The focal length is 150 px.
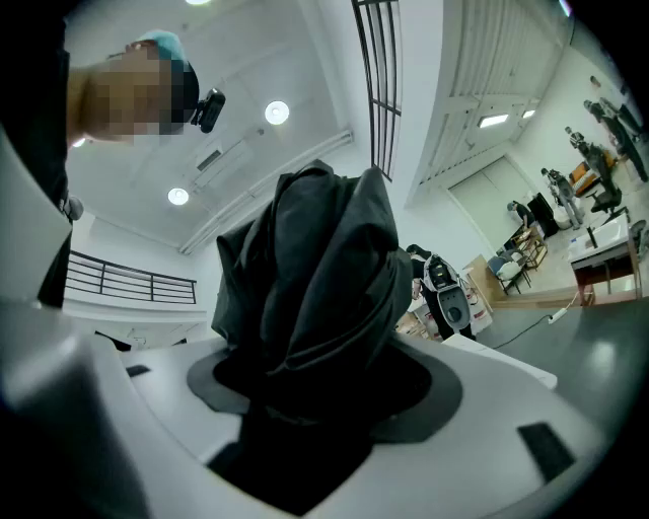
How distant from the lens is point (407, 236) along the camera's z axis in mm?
2671

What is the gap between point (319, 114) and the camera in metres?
2.758

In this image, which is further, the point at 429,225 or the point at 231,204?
the point at 231,204

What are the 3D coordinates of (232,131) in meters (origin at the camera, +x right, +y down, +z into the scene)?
(-1.959, -2.688, 2.466)

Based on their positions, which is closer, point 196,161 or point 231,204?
point 196,161

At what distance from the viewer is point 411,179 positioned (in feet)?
7.018

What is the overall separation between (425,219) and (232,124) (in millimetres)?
4426

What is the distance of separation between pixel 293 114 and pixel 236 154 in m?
1.592

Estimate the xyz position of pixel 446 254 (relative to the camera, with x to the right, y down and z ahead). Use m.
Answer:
(2.263, -0.011, 2.366)

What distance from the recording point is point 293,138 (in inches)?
123.88

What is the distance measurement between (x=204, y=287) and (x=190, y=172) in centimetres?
307.9

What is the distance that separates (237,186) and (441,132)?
4.601m

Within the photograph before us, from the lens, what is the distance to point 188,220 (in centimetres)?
366.8

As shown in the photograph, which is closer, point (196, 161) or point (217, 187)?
point (196, 161)

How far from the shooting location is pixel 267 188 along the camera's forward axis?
3719 millimetres

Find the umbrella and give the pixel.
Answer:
[314, 295]

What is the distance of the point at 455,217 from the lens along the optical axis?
2460 mm

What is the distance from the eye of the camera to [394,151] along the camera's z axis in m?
2.257
